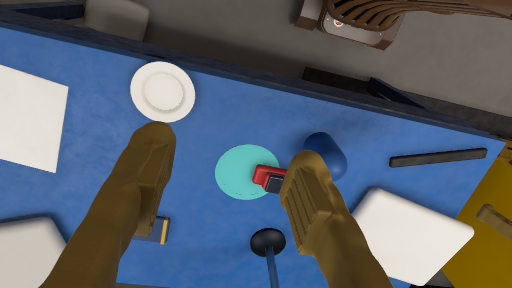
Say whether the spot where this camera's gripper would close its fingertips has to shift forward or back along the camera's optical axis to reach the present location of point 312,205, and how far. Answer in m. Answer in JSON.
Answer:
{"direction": "back", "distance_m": 0.027}

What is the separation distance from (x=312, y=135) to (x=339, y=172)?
0.487 ft

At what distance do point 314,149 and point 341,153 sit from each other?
0.230ft

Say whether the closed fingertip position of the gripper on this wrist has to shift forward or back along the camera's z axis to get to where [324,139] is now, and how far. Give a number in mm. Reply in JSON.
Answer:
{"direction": "forward", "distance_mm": 666}

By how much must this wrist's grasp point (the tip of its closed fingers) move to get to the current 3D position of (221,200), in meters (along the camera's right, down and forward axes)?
(-0.094, 0.163, 0.785)

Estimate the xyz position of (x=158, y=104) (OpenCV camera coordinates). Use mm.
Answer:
(-248, -100, 764)

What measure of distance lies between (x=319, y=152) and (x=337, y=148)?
0.160ft

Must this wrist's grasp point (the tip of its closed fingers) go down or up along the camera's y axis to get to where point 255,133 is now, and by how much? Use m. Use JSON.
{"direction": "up", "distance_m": 0.039}

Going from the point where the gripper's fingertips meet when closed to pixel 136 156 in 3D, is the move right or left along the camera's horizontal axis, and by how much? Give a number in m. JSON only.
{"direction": "left", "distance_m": 0.030}

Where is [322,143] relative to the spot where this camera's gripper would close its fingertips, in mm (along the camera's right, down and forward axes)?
(184, -11, 649)

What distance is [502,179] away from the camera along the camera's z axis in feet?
4.098

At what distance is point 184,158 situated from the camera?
33.27 inches

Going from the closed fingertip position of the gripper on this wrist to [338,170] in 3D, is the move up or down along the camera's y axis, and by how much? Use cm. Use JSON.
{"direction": "down", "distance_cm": 5.4}

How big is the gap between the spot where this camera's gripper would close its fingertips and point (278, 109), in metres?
0.680

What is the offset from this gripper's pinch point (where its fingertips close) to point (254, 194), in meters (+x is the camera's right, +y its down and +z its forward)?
(0.007, 0.144, 0.782)

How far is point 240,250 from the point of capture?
101.9 cm

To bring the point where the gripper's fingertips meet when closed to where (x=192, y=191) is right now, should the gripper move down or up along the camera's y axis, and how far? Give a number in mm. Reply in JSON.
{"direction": "down", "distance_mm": 131}

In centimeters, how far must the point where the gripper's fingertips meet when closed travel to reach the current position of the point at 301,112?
69.8

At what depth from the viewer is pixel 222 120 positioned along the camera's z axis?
0.804m

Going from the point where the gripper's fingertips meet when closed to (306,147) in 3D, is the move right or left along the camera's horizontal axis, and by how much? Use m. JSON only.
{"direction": "right", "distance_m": 0.150}
